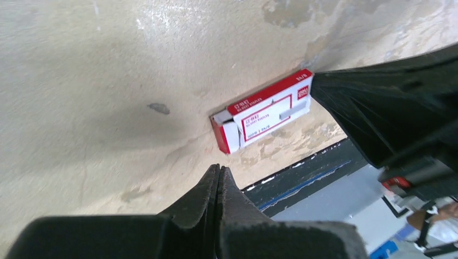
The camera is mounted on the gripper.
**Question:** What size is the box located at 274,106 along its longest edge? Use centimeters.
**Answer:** Maybe 8 centimeters.

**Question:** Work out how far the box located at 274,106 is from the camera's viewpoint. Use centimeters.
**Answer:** Somewhere near 17 centimeters.

